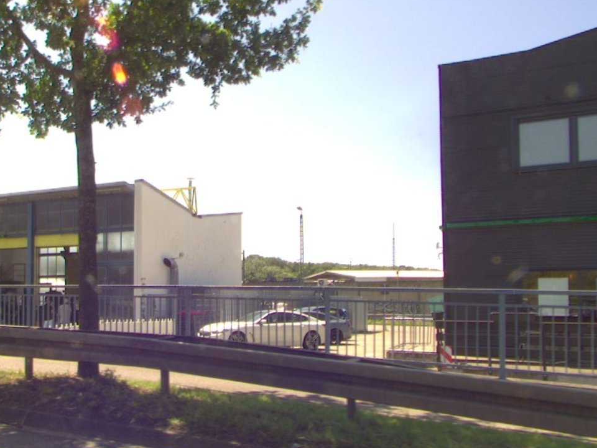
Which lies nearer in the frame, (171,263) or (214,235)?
(171,263)

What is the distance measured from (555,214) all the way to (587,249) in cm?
98

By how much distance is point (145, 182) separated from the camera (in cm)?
2392

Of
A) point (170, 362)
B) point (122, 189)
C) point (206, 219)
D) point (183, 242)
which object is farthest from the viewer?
point (206, 219)

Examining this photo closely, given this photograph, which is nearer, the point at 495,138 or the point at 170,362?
the point at 170,362

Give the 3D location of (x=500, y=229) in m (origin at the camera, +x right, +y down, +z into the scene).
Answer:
(4.68, 0.18, 15.78)

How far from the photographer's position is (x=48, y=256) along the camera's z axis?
37468mm

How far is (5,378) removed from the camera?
22.4ft

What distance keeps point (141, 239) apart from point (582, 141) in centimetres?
1509

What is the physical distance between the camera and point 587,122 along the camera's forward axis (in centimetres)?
1553

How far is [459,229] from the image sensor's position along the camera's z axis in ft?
52.4

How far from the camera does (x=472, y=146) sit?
634 inches

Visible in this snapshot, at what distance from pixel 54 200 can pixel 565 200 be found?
1913 centimetres

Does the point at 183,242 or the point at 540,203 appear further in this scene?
the point at 183,242

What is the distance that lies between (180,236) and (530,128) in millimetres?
15380

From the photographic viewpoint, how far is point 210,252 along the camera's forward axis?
98.0 ft

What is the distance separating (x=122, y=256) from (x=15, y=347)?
1782 centimetres

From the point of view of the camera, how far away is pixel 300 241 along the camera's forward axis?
57479 millimetres

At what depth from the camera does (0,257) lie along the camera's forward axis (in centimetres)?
3288

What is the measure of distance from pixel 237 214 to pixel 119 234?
10214 millimetres

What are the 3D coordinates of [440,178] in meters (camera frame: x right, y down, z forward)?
(3.35, -1.02, 15.96)

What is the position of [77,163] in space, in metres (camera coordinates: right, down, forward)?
(-2.61, -0.70, 6.95)

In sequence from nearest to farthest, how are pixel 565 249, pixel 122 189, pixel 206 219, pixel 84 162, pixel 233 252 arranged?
pixel 84 162
pixel 565 249
pixel 122 189
pixel 206 219
pixel 233 252
